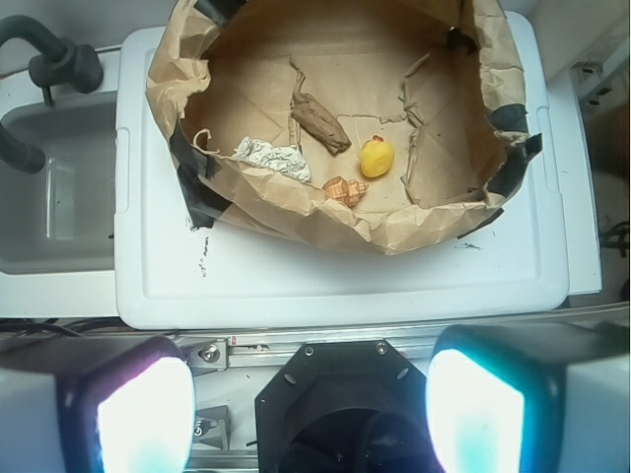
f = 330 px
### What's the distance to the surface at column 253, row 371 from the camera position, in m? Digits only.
0.310

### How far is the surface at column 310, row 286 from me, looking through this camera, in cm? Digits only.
30.0

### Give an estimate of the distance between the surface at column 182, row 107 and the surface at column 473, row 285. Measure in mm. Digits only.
280

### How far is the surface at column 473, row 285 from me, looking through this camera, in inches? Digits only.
11.6

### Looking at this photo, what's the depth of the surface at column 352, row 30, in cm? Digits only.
29.8

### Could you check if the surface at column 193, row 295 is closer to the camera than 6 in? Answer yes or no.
No.

